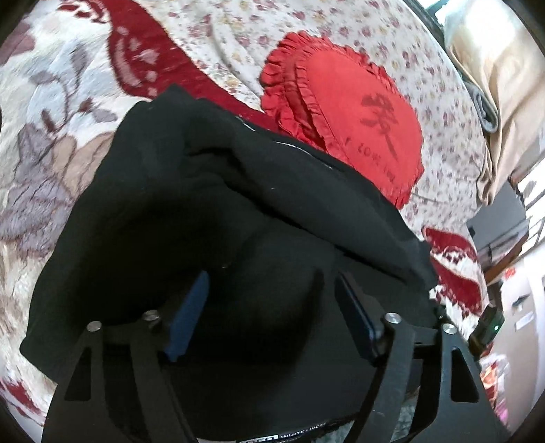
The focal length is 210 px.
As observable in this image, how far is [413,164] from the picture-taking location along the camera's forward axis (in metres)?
0.398

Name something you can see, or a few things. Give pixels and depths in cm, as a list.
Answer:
- pants (190,203): 13.2 cm

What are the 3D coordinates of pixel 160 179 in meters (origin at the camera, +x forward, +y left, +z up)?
(0.117, 0.068, 0.026)

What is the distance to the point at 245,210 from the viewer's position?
0.153 metres

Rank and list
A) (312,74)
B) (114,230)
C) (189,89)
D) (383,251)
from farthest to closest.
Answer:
1. (312,74)
2. (189,89)
3. (383,251)
4. (114,230)

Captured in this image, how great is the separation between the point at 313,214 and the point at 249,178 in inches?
2.13

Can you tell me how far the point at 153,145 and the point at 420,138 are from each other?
1.855ft

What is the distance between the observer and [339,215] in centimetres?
16.9

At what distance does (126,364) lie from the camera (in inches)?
2.06

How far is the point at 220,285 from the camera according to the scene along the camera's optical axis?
0.119 meters

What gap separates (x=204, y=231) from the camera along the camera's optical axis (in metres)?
0.129

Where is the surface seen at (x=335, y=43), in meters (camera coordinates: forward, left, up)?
(0.374, -0.156, 0.435)

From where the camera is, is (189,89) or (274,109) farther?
(274,109)

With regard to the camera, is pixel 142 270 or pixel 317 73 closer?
pixel 142 270

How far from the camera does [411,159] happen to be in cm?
39.2

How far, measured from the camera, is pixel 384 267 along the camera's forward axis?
0.204m

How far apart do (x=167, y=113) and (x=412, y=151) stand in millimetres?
479

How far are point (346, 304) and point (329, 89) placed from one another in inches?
12.85
